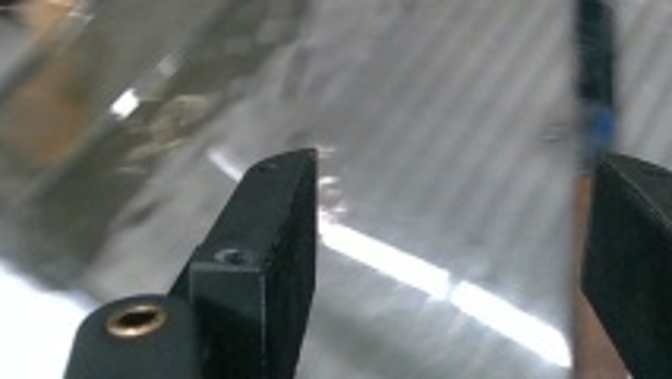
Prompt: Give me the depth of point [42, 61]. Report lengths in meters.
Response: 0.180 m

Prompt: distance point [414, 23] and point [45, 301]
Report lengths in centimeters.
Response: 16.1 cm

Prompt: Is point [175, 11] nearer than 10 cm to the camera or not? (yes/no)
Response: No

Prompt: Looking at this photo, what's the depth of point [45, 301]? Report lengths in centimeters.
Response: 22.9 cm

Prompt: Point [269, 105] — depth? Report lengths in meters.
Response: 0.234 m

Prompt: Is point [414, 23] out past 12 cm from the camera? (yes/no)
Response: Yes

